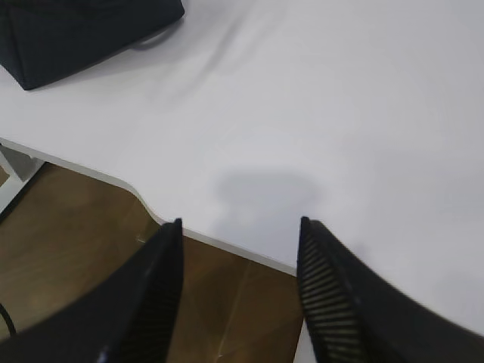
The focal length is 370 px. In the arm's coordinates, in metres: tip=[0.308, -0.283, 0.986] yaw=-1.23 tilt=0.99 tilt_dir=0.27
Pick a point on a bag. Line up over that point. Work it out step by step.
Bag: at (76, 30)
Going straight down, the gripper lands at: (208, 336)
Offset right in the picture ~ -0.152 m
Offset up in the picture ~ 0.301 m
Picture right, in the arm's axes = (cos(yaw), sin(yaw)) = (cos(-1.23), sin(-1.23)) = (0.334, -0.942)
Picture up, in the arm's axes = (-sin(yaw), cos(yaw)) = (0.942, 0.334)
Move = offset right * picture right + offset up * picture up = -0.152 * (0.334, -0.942) + 0.301 * (0.942, 0.334) = (0.233, 0.244) m
Goal = tip + move = (0.308, -0.283) + (0.233, 0.244) = (0.541, -0.039) m
Length of the move = sqrt(0.233**2 + 0.244**2) = 0.337 m
Lined up to begin with (within 0.02 m)? 0.337 >= 0.02, so no
